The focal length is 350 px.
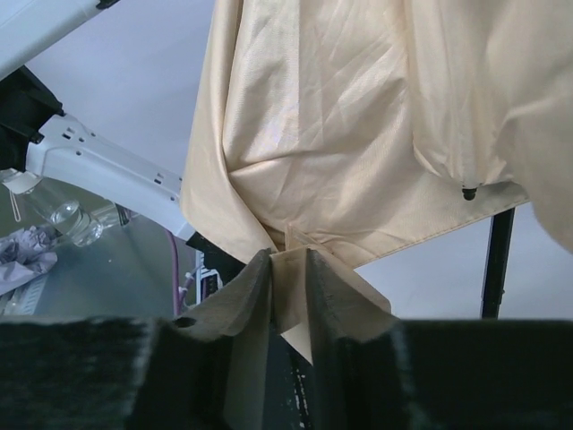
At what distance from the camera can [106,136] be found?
27.47 inches

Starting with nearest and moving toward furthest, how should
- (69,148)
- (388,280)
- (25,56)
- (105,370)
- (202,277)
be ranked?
(105,370) → (25,56) → (69,148) → (388,280) → (202,277)

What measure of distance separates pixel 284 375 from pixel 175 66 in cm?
55.1

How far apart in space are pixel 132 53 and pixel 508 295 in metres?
0.682

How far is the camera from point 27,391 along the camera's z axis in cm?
3.5

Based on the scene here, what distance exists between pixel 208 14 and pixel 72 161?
1.191 ft

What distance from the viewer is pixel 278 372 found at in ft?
1.416

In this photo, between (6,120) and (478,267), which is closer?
(6,120)

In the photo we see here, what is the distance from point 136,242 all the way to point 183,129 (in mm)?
248

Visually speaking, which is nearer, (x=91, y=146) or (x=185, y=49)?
(x=91, y=146)

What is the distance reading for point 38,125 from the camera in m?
0.382

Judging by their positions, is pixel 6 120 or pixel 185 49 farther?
pixel 185 49

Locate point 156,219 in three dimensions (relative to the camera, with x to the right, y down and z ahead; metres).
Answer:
(-0.169, 0.002, 0.439)

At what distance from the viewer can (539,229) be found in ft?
1.474

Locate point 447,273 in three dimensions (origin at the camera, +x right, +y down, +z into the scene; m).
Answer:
(0.202, 0.072, 0.449)

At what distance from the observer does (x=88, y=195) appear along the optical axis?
0.750 metres

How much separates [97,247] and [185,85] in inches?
15.11

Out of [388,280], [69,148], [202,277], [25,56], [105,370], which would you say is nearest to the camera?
[105,370]

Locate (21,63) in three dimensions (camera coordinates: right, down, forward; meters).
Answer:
(-0.242, -0.139, 0.312)

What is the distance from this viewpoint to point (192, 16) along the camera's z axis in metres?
0.587

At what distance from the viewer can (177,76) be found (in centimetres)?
64.7

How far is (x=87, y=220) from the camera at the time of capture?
75.7 cm

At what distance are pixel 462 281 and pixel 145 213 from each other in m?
0.406
